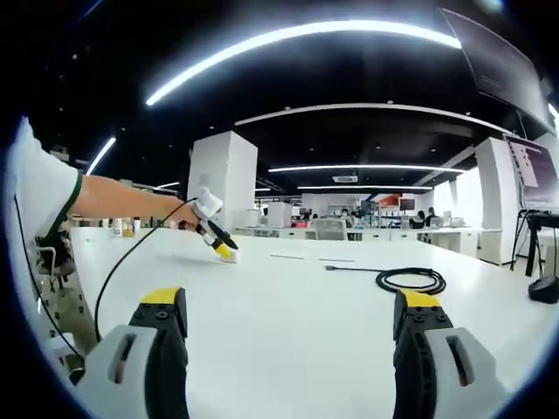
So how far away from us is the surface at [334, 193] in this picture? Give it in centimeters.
563.3

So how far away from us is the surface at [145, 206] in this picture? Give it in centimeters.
37.3

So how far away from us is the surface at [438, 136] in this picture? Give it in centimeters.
281.9

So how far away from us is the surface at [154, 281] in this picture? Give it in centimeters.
27.5

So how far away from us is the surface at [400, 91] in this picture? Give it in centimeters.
201.1

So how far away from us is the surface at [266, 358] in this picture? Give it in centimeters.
13.1

